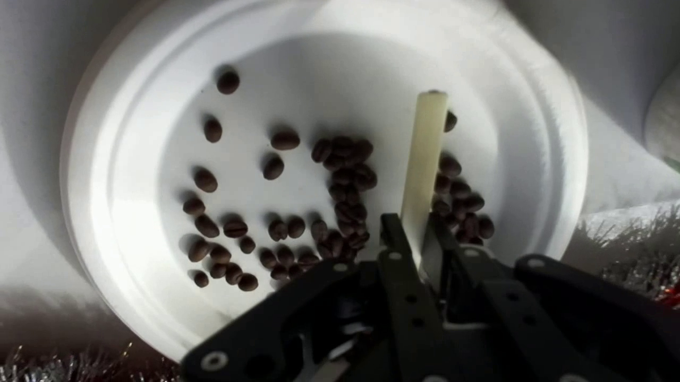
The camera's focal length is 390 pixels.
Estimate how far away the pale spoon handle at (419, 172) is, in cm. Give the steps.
Physical size ~ 1.1 cm
Endpoints: (407, 170), (436, 175)
Size in the image = sqrt((436 - 407)**2 + (175 - 170)**2) = 29 px
Depth = focal length * physical size / size in the image = 390 * 1.1 / 29 = 14.8 cm
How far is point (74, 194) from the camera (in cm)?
15.4
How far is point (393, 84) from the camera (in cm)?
16.1
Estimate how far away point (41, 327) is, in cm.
20.4
